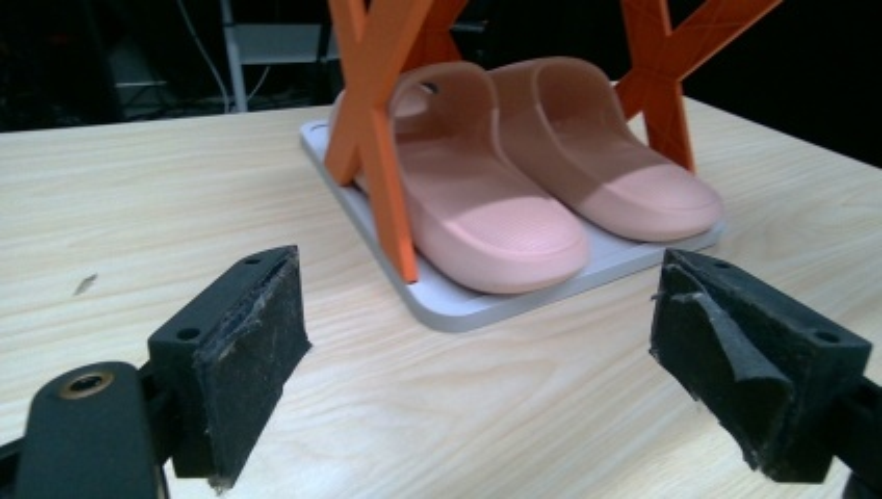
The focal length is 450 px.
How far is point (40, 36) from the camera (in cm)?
134.9
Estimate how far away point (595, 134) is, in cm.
34.8
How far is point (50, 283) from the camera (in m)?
0.226
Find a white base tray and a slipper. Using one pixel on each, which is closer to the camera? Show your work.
White base tray: at (448, 306), depth: about 22.5 cm
Slipper: at (571, 144), depth: about 33.3 cm
Comparison: 22.5 < 33.3
Closer: white base tray
